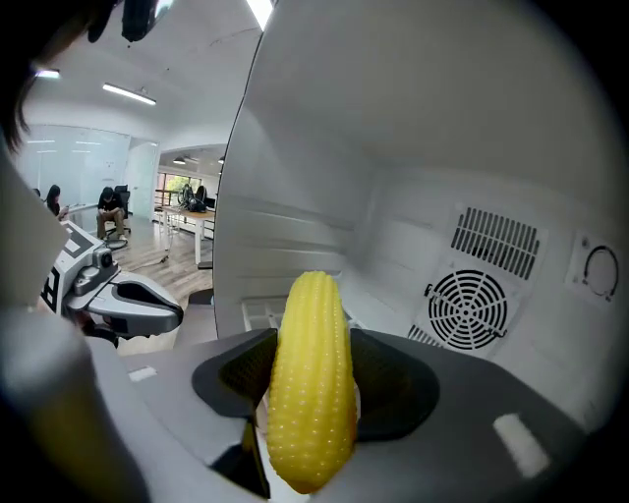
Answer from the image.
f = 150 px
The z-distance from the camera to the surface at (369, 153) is 16.3 cm.
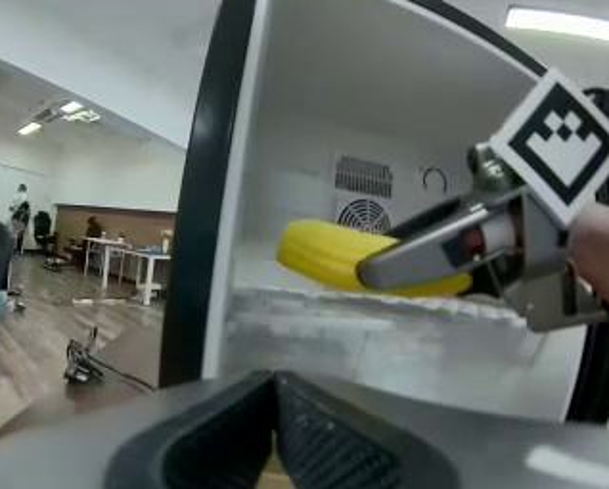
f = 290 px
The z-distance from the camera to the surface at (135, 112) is 246.8 cm.
